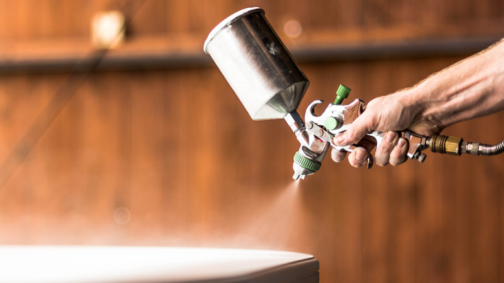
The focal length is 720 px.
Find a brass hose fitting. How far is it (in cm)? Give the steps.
Pixel: (445, 145)
Edge pixels: (430, 142), (459, 146)
Size in the image = √((459 − 430)² + (146 − 142)²) = 29 px
Real size ≈ 4.1 cm
Depth = focal length × real size ÷ size in the image = 720 × 4.1 ÷ 29 = 101.8 cm
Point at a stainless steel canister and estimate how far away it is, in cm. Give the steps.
Pixel: (256, 64)
Edge pixels: (227, 18), (287, 112)
Size in the image = √((287 − 227)² + (112 − 18)²) = 112 px
Real size ≈ 15.8 cm
Depth = focal length × real size ÷ size in the image = 720 × 15.8 ÷ 112 = 101.6 cm
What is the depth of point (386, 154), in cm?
102.6
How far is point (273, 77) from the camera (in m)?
0.999
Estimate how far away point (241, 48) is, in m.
1.006
